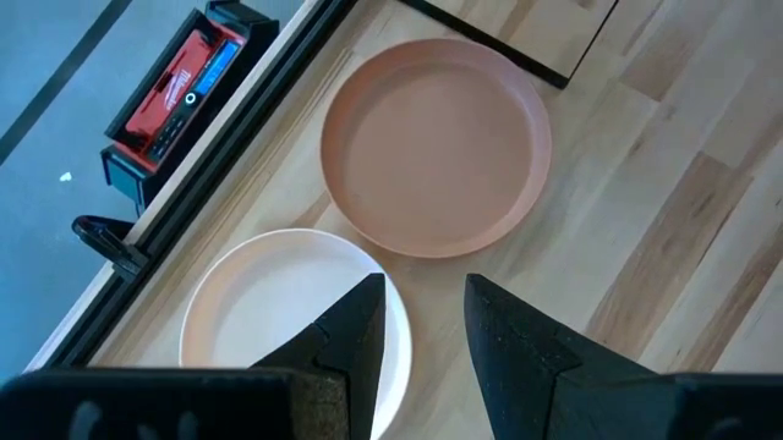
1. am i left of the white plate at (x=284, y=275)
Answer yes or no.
no
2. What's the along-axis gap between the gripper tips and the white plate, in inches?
about 8.1 in
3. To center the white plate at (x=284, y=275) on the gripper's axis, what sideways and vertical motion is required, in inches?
4.1 in left; 4.0 in down
